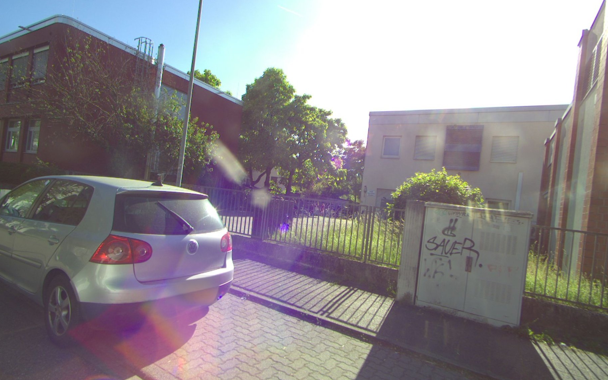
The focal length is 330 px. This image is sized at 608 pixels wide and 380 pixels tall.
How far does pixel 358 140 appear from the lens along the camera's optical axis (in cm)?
4868

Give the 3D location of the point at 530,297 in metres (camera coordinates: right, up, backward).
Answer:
(3.46, -1.58, -5.04)

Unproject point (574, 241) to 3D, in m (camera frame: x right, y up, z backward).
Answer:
(6.02, -1.10, -7.40)

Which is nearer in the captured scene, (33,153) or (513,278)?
(513,278)

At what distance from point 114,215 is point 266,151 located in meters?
25.4

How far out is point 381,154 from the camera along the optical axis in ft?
77.4

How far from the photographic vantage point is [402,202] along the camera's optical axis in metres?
10.3

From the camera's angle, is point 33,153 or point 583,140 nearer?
point 583,140

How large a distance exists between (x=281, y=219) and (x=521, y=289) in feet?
17.6

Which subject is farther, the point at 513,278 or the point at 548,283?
the point at 548,283

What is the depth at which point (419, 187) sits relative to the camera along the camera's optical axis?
33.2 feet

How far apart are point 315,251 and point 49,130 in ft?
55.3

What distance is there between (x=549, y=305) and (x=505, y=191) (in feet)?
55.6

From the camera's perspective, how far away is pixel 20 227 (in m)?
3.34

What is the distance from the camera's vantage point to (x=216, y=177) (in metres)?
26.5

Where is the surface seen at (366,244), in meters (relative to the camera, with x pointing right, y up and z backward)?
(1.32, -1.11, -6.96)

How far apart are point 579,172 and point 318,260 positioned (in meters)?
6.28

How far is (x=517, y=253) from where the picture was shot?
4.53m

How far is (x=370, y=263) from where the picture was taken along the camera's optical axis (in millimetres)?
6317

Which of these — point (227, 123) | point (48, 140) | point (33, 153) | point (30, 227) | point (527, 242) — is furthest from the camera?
point (227, 123)

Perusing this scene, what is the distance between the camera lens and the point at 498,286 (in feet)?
15.0

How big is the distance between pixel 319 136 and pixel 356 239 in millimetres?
24028

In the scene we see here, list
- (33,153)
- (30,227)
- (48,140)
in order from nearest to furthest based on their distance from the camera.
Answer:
(30,227) → (48,140) → (33,153)
